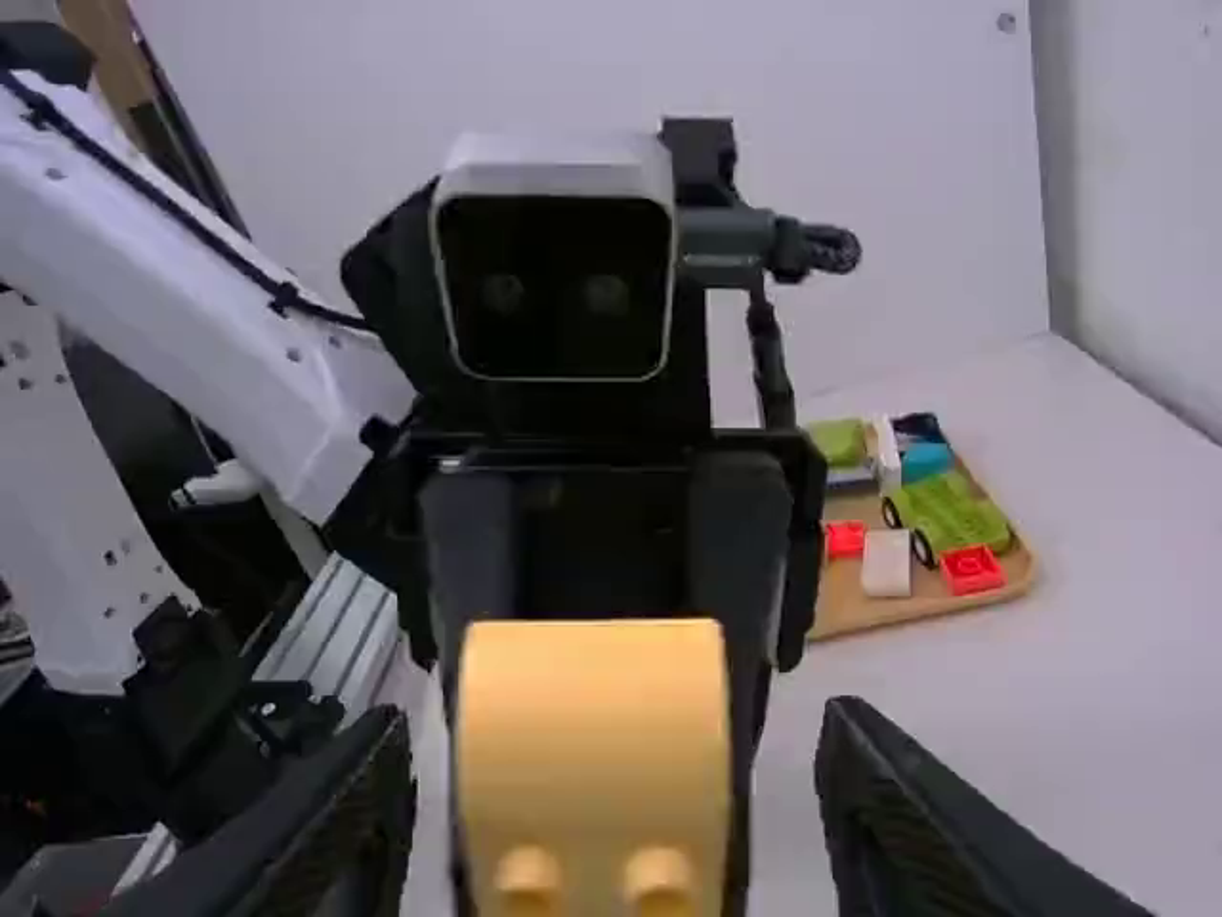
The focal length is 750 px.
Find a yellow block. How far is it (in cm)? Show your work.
Position in the image: (592, 734)
Edge pixels: (457, 767), (728, 767)
Span in the image = 728 − 457 = 271 px
Real span ≈ 3.1 cm
Depth = focal length × real span ÷ span in the image = 750 × 3.1 ÷ 271 = 8.6 cm
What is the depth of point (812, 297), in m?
0.787
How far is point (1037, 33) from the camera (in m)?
0.671
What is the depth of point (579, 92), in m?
0.702
